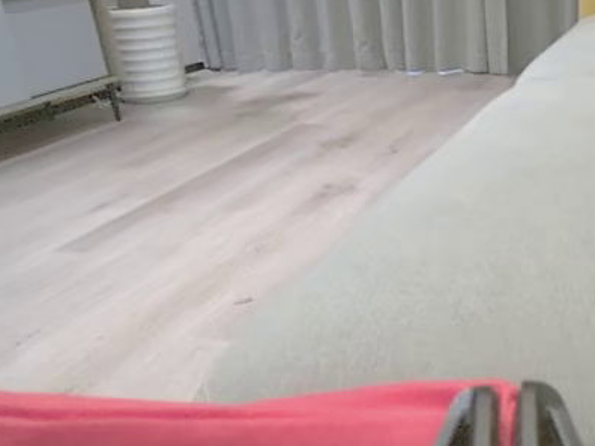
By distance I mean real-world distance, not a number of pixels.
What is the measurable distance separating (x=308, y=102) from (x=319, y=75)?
0.666m

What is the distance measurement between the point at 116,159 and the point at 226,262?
1.054 m

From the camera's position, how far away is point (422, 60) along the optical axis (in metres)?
3.616

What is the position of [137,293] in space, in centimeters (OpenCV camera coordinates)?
(-30.1, 14.3, 156.4)

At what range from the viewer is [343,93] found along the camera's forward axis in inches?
129.99

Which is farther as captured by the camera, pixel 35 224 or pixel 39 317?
pixel 35 224

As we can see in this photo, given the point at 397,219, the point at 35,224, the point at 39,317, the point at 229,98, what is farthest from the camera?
the point at 229,98

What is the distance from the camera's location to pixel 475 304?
52.0cm

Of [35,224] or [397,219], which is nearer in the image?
[397,219]

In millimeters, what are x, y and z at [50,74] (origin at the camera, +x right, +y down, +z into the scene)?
(-789, -475, 2866)

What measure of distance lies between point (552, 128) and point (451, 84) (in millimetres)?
2395

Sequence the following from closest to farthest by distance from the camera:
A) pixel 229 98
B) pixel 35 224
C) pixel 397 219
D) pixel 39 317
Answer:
pixel 397 219 < pixel 39 317 < pixel 35 224 < pixel 229 98

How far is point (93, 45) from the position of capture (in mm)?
3058

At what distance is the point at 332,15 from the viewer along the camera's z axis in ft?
12.341

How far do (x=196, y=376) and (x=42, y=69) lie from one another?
1.896 m

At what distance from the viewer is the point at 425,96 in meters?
3.084

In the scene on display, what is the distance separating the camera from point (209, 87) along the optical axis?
3705 mm

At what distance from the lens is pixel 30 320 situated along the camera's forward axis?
152.3 centimetres

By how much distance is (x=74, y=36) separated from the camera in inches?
116.78

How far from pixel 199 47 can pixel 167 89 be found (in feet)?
2.516

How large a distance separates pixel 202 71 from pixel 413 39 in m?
1.131

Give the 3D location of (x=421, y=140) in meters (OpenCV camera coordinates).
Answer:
(0.395, -0.269, 2.440)
